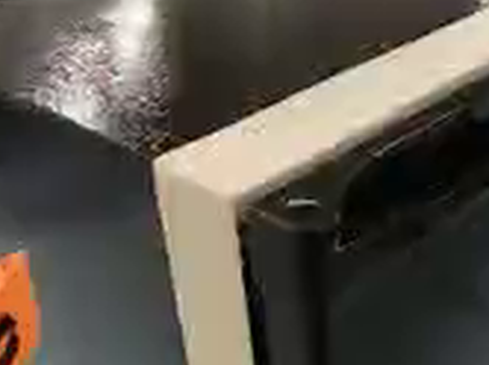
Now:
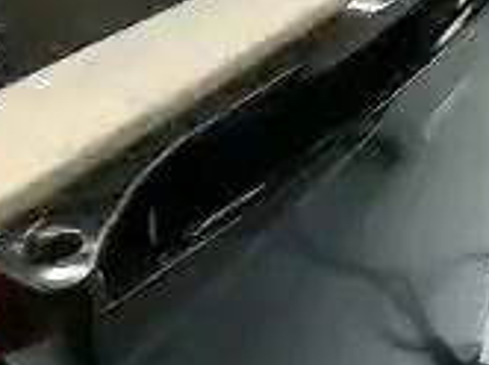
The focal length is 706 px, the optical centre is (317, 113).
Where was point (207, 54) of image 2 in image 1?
[401, 92]
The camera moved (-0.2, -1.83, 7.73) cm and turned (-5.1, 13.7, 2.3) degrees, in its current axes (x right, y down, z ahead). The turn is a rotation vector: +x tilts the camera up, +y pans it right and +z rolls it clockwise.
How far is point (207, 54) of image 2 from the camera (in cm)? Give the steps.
Same point in image 1: (401, 92)
Lens distortion: small
With the camera's turn undone = (401, 92) rotated by (5.1, -13.7, -2.3) degrees = (229, 28)
Shift in y = 28 - 54 = -26 px
Pixels from centre = 28 - 113 = -85 px
Depth = (focal length * move down - pixels from centre * move ahead) / shift = (706 * (-1.83) - (-85) * 7.73) / (-26) = (-1291.98 - (-657.05)) / (-26) = -634.93 / (-26) = 24.4 cm
